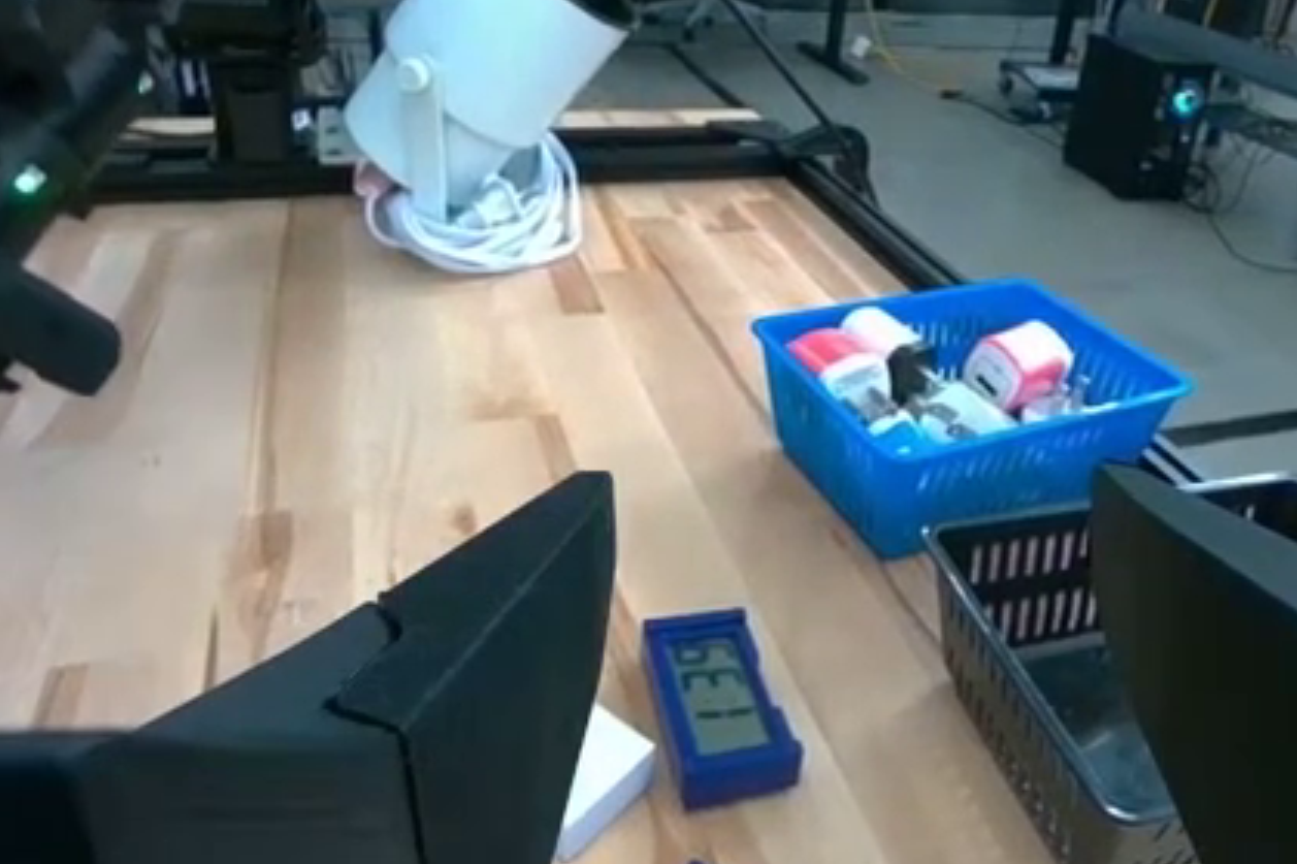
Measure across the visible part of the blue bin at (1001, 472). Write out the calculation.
Actual size ≈ 16.3 cm
Edges: (783, 448), (1160, 364)
Apparent size = √((1160 − 783)² + (448 − 364)²) = 386 px
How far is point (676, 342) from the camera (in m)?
0.54
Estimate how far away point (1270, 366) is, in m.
2.45
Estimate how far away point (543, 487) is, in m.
0.41
